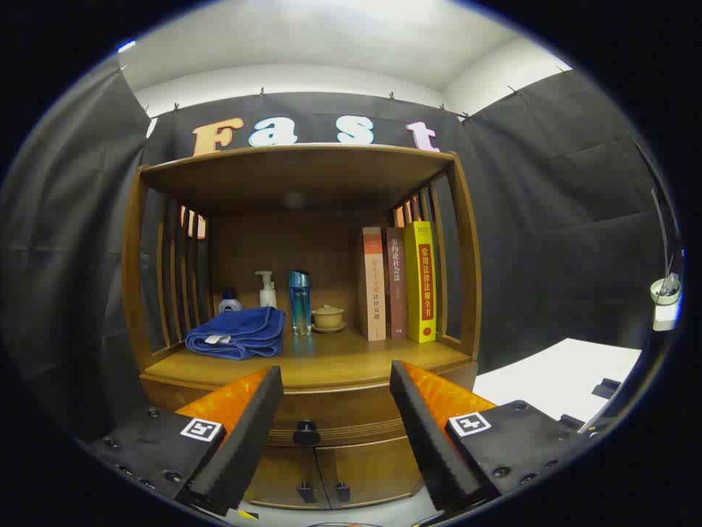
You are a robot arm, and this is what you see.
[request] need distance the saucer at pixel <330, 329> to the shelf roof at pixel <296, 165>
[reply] 46.5 centimetres
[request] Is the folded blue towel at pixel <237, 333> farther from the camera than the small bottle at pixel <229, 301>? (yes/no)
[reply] No
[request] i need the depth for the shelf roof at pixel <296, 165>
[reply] 40.9 centimetres
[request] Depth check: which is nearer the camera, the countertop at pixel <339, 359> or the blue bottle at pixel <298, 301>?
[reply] The countertop
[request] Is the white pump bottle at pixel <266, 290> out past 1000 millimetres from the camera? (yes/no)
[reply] No
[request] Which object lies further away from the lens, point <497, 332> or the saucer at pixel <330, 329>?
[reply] Point <497, 332>
